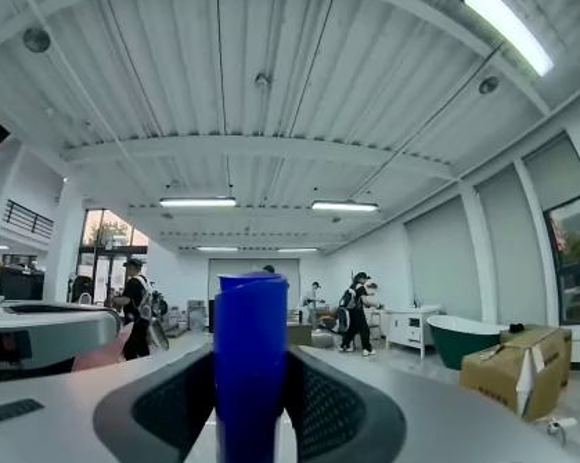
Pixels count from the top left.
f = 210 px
Operator: Find which of the surface at column 175, row 119 and the surface at column 132, row 94 lies farther from the camera.
Robot: The surface at column 175, row 119.
Operator: For the surface at column 339, row 64 and the surface at column 197, row 143, whose distance to the camera is larger?
Robot: The surface at column 197, row 143.
Operator: The surface at column 78, row 205 vs the surface at column 363, row 241: is the first one farther from the camera? Write 1 for yes and 0 for no.
Robot: 0
Operator: In this picture, how far from the camera is the surface at column 272, row 130 in meters?
Robot: Around 2.21m.
Operator: Straight-line distance, the surface at column 339, row 64 to the surface at column 363, row 241 in meters?
Robot: Around 4.93m.
